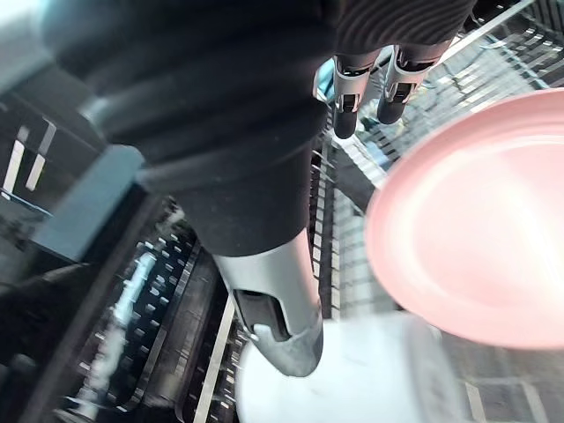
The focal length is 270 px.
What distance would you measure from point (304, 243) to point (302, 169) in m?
0.018

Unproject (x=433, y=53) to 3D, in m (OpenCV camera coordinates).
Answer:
(0.060, -0.064, 0.100)

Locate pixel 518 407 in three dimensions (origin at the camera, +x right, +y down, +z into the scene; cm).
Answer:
(14.7, 11.2, 15.6)

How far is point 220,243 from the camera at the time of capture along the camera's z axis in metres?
0.052

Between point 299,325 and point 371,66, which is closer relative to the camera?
point 299,325

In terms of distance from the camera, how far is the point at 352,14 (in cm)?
7.0

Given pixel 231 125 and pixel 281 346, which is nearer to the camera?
pixel 231 125

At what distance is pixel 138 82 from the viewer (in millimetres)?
41

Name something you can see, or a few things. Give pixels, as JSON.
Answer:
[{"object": "cup", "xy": [353, 378]}]

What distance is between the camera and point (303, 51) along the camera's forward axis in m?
0.047

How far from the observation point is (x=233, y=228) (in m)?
0.050

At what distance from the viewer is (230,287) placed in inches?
2.36

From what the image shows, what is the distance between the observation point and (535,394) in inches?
6.09

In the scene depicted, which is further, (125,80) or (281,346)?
(281,346)

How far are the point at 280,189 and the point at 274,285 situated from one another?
21mm

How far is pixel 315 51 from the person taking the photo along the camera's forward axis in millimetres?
49
